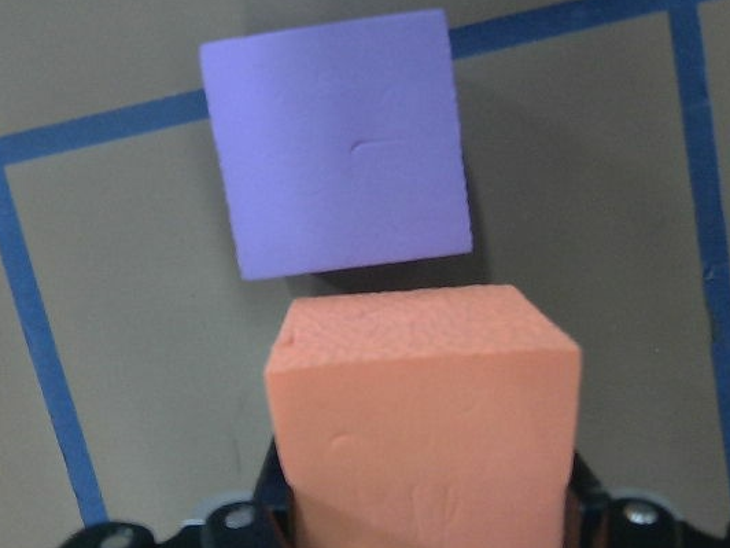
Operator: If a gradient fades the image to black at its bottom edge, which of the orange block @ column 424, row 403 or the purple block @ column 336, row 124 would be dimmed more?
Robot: The orange block
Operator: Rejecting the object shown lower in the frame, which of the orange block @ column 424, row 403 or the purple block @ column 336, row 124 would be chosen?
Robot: The purple block
